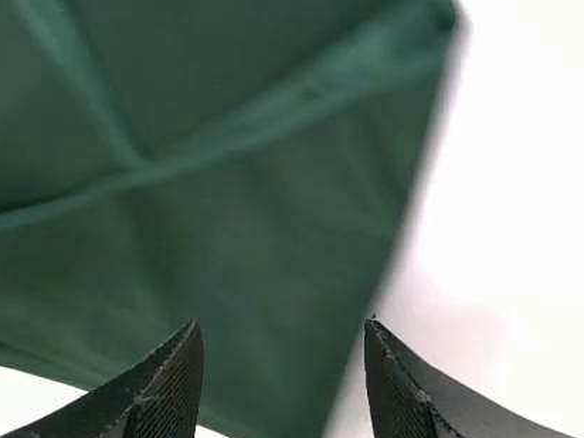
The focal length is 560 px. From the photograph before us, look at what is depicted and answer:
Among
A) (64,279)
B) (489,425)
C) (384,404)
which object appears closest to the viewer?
(489,425)

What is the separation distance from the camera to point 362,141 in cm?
25.1

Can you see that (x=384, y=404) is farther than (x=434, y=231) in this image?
No

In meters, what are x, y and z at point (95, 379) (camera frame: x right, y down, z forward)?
(-0.087, 0.071, 0.241)

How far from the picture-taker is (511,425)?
0.075m

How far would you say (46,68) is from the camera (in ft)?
0.821

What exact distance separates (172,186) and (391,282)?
10.8 cm

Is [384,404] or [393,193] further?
[393,193]

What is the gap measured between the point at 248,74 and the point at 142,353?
0.133 m

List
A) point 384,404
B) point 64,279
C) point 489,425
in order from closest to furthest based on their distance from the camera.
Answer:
point 489,425, point 384,404, point 64,279

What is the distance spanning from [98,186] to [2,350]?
0.084 m

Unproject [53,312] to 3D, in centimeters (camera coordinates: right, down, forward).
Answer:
(-10.6, 4.1, 24.1)

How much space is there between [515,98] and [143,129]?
0.553 ft

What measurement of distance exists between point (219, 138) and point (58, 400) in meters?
0.139

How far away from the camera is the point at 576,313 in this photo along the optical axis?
251 millimetres

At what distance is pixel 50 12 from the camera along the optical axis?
0.824 feet

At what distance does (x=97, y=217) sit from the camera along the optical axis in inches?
9.71

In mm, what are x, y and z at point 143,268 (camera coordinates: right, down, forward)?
(-66, 22, 246)

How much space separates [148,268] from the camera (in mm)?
246

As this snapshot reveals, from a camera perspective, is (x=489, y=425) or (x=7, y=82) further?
(x=7, y=82)

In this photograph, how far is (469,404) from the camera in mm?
86

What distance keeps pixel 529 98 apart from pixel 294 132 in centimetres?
10.9

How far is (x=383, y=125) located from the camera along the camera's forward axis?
0.826 feet
